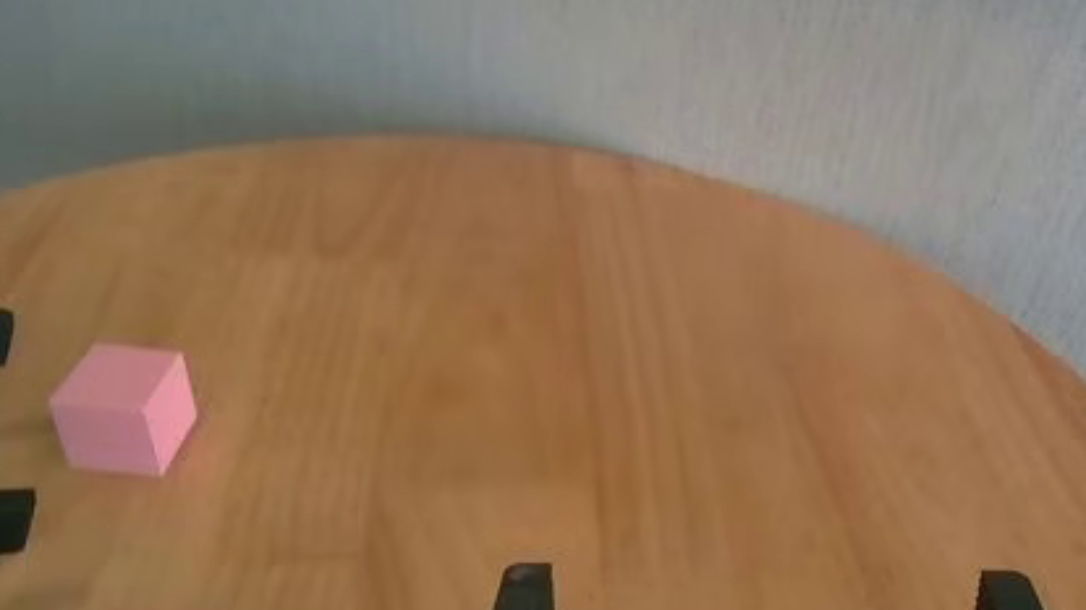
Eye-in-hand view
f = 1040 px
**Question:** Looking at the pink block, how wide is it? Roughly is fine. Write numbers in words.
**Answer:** Forty-four millimetres.

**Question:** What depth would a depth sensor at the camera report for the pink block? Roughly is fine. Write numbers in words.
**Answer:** Three hundred twenty-five millimetres.

